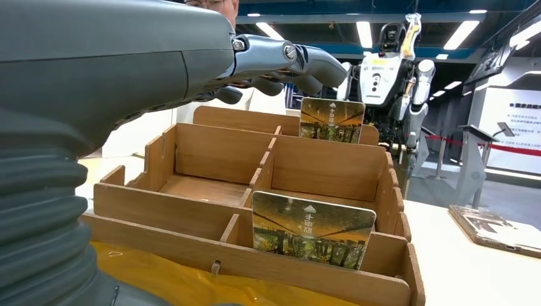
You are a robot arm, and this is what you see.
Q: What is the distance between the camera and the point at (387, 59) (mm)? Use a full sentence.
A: The distance from the camera to the point at (387, 59) is 2136 mm.
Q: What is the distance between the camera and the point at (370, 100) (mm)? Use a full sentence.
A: The distance from the camera to the point at (370, 100) is 2218 mm.
